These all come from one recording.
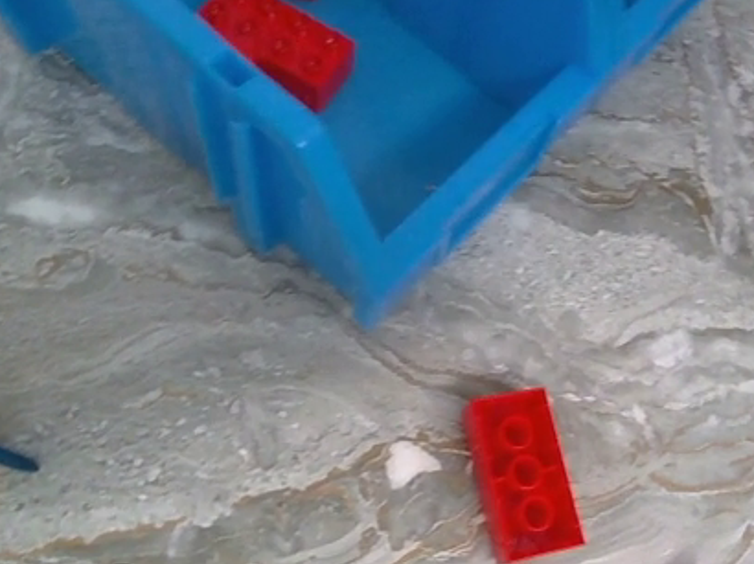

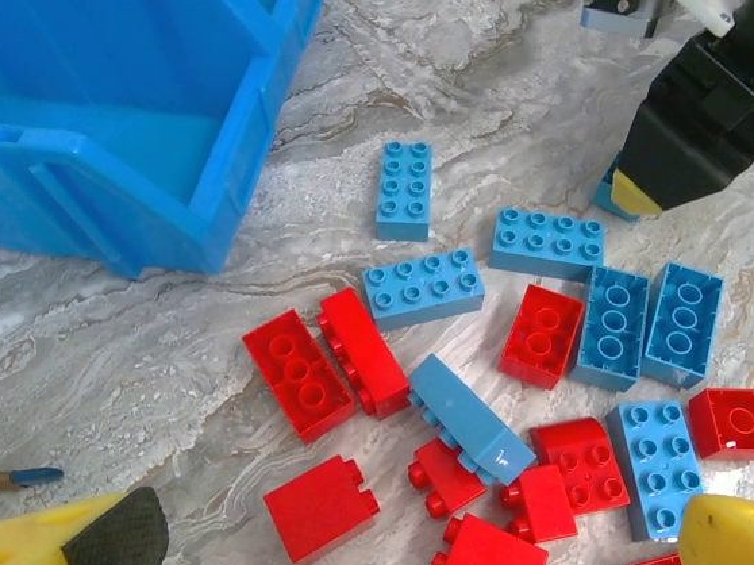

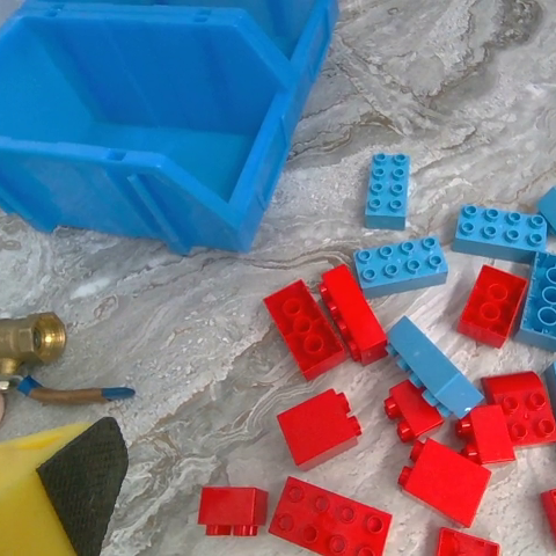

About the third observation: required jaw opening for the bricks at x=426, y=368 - 22 mm
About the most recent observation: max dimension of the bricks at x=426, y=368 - 69 mm
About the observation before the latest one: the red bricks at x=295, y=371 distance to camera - 274 mm
